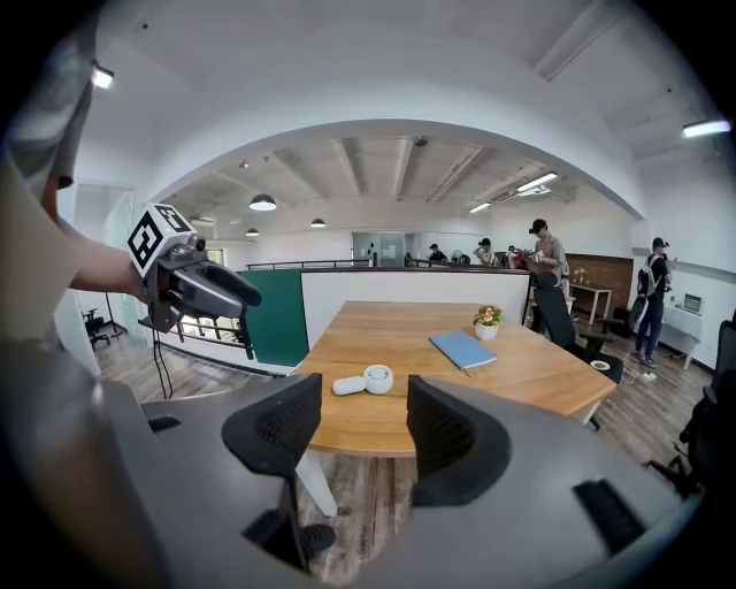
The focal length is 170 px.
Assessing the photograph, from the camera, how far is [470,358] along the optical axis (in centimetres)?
49.6

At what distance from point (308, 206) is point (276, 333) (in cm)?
591.1

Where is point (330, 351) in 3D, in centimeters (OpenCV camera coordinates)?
(-13.5, 20.9, 57.9)

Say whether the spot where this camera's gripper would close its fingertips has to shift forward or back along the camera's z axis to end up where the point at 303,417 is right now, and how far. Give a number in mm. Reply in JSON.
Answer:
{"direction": "back", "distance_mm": 36}

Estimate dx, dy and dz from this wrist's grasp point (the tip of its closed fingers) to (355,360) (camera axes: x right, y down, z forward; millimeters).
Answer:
(-36, 166, 421)

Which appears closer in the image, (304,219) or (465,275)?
(465,275)

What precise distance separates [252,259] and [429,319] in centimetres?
762.6

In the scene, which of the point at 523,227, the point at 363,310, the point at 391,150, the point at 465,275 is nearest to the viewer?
the point at 363,310

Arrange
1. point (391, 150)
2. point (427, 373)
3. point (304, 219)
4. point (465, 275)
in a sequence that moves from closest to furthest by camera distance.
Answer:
point (427, 373) < point (465, 275) < point (391, 150) < point (304, 219)

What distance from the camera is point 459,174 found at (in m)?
3.773

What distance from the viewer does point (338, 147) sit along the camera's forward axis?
10.492 ft

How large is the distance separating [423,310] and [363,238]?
17.617 feet

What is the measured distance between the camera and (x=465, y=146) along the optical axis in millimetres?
2808

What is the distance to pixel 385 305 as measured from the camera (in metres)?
1.139

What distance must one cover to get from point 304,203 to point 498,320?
22.681ft

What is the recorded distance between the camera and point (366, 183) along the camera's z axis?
541.0cm

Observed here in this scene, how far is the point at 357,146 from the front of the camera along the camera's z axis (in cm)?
335.9

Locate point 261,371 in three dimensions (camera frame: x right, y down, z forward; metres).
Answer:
(-1.037, 0.767, 1.435)

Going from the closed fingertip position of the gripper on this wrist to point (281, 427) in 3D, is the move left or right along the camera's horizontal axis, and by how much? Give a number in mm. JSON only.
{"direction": "left", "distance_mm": 29}

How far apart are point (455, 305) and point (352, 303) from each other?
2.358 feet

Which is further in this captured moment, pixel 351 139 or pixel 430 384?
pixel 351 139

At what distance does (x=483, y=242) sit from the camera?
125.26 inches

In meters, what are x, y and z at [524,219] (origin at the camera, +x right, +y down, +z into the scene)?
(4.913, -2.286, 4.188)

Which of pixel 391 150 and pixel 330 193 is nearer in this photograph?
pixel 391 150

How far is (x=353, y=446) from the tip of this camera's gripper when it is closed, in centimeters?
26.8

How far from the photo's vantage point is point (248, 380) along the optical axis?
1369 mm

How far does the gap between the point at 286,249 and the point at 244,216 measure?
2478 mm
